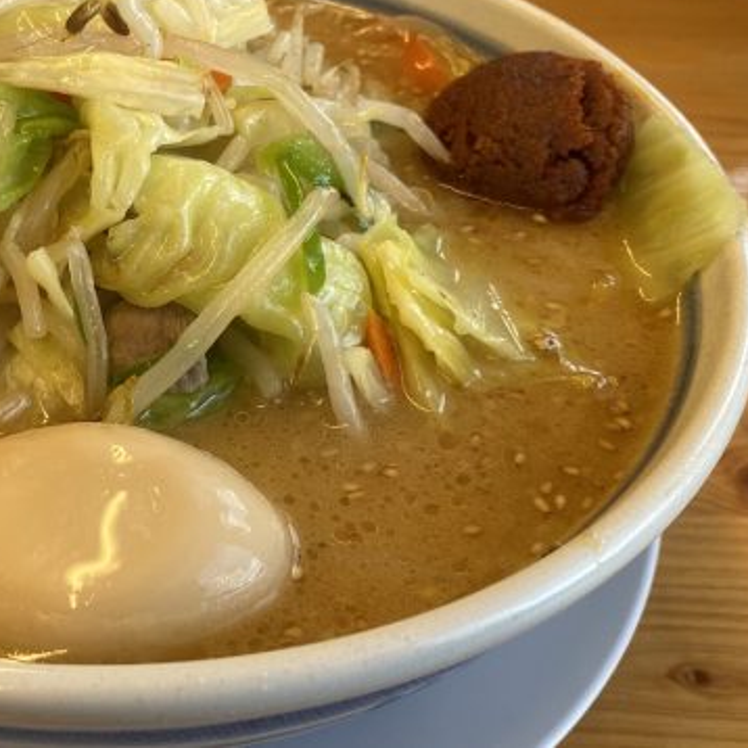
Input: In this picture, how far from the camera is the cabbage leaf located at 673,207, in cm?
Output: 29.9 cm
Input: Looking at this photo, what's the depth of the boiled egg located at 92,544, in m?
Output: 0.243 m
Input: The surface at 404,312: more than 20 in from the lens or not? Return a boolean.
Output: false
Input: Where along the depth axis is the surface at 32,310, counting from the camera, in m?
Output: 0.279 m
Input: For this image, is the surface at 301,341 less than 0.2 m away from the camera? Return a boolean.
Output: false
